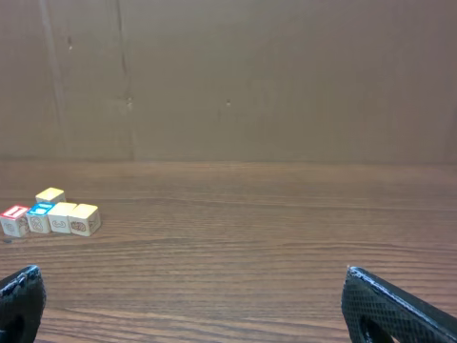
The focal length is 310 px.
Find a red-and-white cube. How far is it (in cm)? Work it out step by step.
Pixel: (14, 219)
Edge pixels: (13, 236), (14, 205)
Apparent size = √((14 − 13)² + (236 − 205)²) = 31 px
Physical size ≈ 4.3 cm
Depth = focal length × physical size ÷ apparent size = 310 × 4.3 ÷ 31 = 43.0 cm
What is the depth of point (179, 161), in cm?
64.3
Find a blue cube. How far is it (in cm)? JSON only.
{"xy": [40, 218], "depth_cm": 41.7}
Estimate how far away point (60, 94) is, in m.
0.61
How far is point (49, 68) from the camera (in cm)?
58.5
